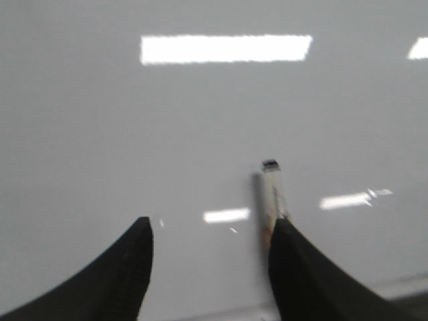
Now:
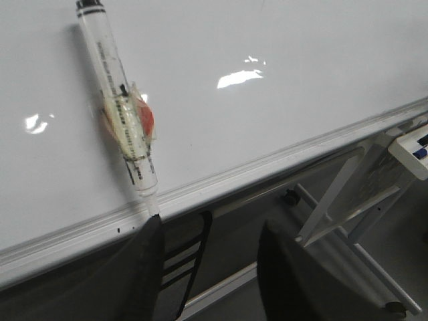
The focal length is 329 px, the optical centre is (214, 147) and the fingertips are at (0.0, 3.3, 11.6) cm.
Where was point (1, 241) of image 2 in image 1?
[202, 307]
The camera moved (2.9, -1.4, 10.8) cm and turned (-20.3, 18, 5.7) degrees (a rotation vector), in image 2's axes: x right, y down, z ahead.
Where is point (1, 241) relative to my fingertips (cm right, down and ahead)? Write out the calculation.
Same point in image 1: (202, 307)
Lens distortion: small
Without the rotation = (202, 307) rotated by (20.3, -18, -5.7) degrees = (110, 189)
Shift in x = 110 - 1 = 109 px
Pixels from centre = 110 - 214 = -104 px
Depth = (focal length × move right - pixels from centre × move ahead) / shift = (329 × 2.9 - (-104) × 10.8) / 109 = (954.1 - (-1123.2)) / 109 = 2077.3 / 109 = 19.1 cm
Right of the camera = (x - centre x) × depth / focal length = (1 - 214) × 19.1 / 329 = -12.4 cm
Down from the camera = (y - centre y) × depth / focal length = (241 - 147) × 19.1 / 329 = 5.5 cm
From the fingertips = (right, down, depth) - fingertips = (-12.4, 5.5, 19.1) - (0.0, 3.3, 11.6) = (-12.4, 2.2, 7.5) cm
Between the fingers? no
